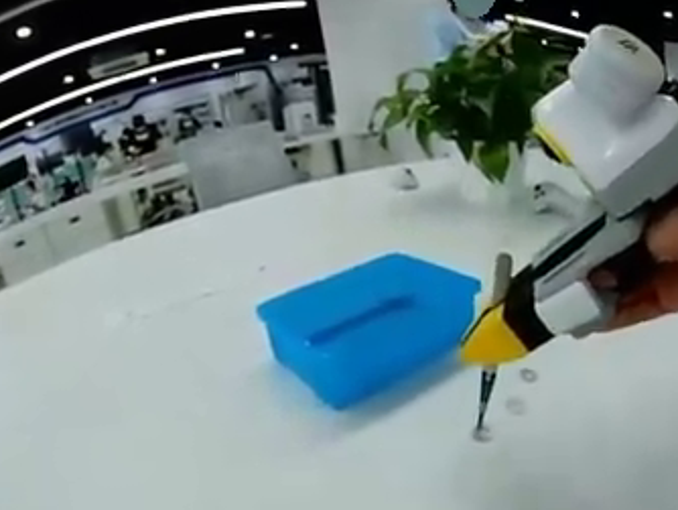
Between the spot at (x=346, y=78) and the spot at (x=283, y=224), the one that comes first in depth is the spot at (x=283, y=224).
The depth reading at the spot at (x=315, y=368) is 302 mm.
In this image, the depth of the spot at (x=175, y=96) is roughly 4847 mm.
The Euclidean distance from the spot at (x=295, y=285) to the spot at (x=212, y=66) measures 5190 mm.
